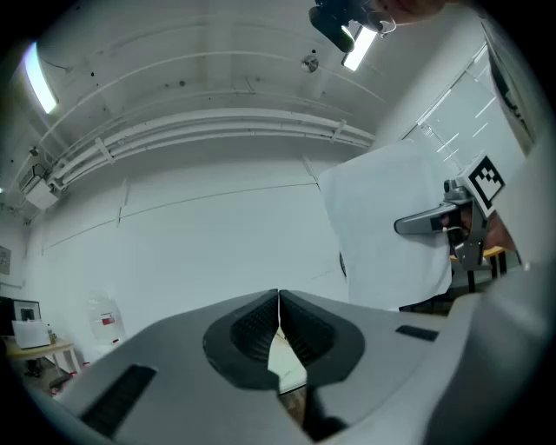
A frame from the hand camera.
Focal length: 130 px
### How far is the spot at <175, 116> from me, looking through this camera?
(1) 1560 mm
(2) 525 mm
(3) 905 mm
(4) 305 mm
(3) 905 mm

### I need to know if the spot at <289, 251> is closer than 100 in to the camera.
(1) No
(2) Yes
(2) Yes

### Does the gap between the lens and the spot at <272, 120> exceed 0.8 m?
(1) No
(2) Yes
(2) Yes

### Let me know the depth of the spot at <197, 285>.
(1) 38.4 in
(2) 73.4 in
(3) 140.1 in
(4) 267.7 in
(1) 38.4 in

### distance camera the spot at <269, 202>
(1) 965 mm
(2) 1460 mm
(2) 1460 mm

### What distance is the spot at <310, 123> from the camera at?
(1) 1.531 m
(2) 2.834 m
(1) 1.531 m

